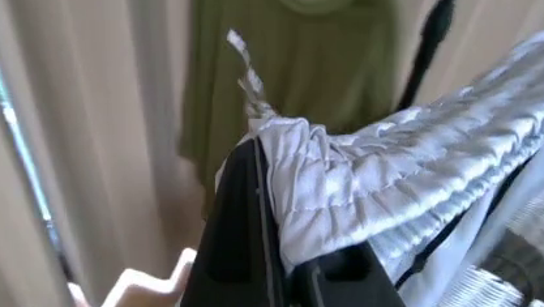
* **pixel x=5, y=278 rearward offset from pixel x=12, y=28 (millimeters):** 292
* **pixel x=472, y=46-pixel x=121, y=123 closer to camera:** pixel x=121, y=123
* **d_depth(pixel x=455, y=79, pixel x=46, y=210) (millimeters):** 235
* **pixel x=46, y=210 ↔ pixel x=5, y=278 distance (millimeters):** 199
